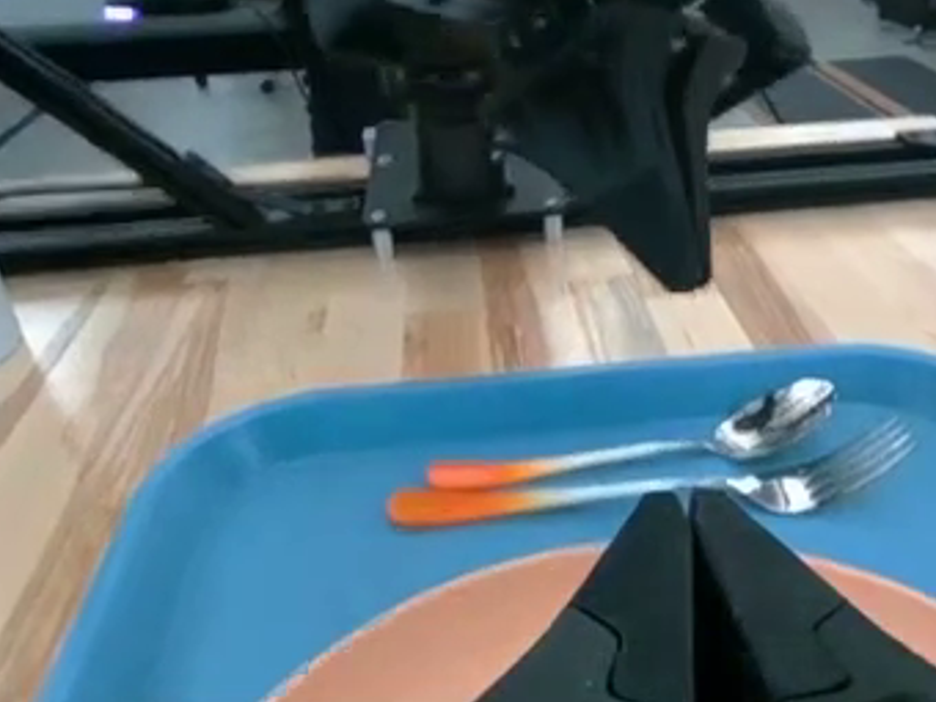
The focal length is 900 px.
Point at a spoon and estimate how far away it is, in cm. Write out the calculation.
Pixel: (777, 417)
Edges: (469, 489), (828, 407)
Span in the image = sqrt((828 - 469)^2 + (489 - 407)^2) = 368 px
True span: about 15.1 cm
Distance = focal length * true span / span in the image = 900 * 15.1 / 368 = 36.9 cm
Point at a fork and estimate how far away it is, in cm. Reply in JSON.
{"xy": [827, 477], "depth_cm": 34.8}
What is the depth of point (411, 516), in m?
0.335
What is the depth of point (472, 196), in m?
0.546
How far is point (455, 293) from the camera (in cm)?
49.0
